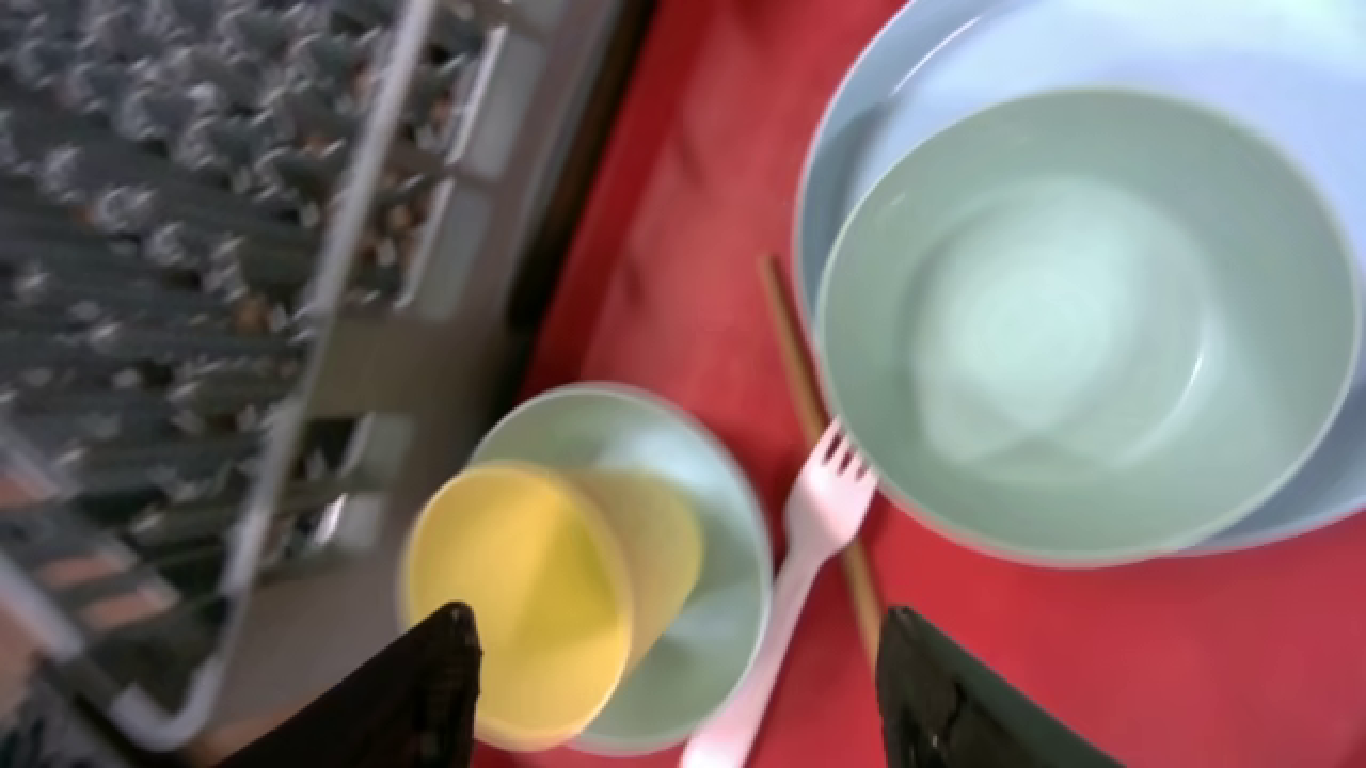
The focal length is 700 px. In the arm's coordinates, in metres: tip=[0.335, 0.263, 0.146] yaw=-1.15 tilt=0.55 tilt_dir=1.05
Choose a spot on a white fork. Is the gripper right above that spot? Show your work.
White fork: at (837, 483)
Going straight down, the gripper lands at: (828, 491)
Error right in the image ≈ 0.003 m
Error up in the image ≈ 0.003 m
Image right, in the arm's axes = (cos(yaw), sin(yaw)) = (cos(-1.15), sin(-1.15)) = (0.408, -0.913)
Image up, in the arm's axes = (-sin(yaw), cos(yaw)) = (0.913, 0.408)
Move = error right × image right + error up × image up = 0.003 × (0.408, -0.913) + 0.003 × (0.913, 0.408) = (0.004, -0.002) m
Goal = tip + move = (0.335, 0.263) + (0.004, -0.002) = (0.339, 0.261) m
Distance to move = √(0.004² + (-0.002)²) = 0.004 m
Lined up (within 0.02 m)? 0.004 < 0.02, so yes
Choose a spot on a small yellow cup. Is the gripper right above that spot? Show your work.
Small yellow cup: at (509, 542)
Going straight down, the gripper lands at: (828, 491)
Error right in the image ≈ -0.081 m
Error up in the image ≈ -0.011 m
Image right, in the arm's axes = (cos(yaw), sin(yaw)) = (cos(-1.15), sin(-1.15)) = (0.408, -0.913)
Image up, in the arm's axes = (-sin(yaw), cos(yaw)) = (0.913, 0.408)
Move = error right × image right + error up × image up = -0.081 × (0.408, -0.913) + (-0.011) × (0.913, 0.408) = (-0.043, 0.069) m
Goal = tip + move = (0.335, 0.263) + (-0.043, 0.069) = (0.292, 0.332) m
Distance to move = √((-0.043)² + 0.069²) = 0.081 m
Lined up (within 0.02 m)? 0.081 ≥ 0.02, so no
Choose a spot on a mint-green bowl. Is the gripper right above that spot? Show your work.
Mint-green bowl: at (1089, 312)
Going straight down, the gripper lands at: (828, 491)
Error right in the image ≈ 0.079 m
Error up in the image ≈ 0.059 m
Image right, in the arm's axes = (cos(yaw), sin(yaw)) = (cos(-1.15), sin(-1.15)) = (0.408, -0.913)
Image up, in the arm's axes = (-sin(yaw), cos(yaw)) = (0.913, 0.408)
Move = error right × image right + error up × image up = 0.079 × (0.408, -0.913) + 0.059 × (0.913, 0.408) = (0.086, -0.048) m
Goal = tip + move = (0.335, 0.263) + (0.086, -0.048) = (0.421, 0.215) m
Distance to move = √(0.086² + (-0.048)²) = 0.098 m
Lined up (within 0.02 m)? 0.098 ≥ 0.02, so no
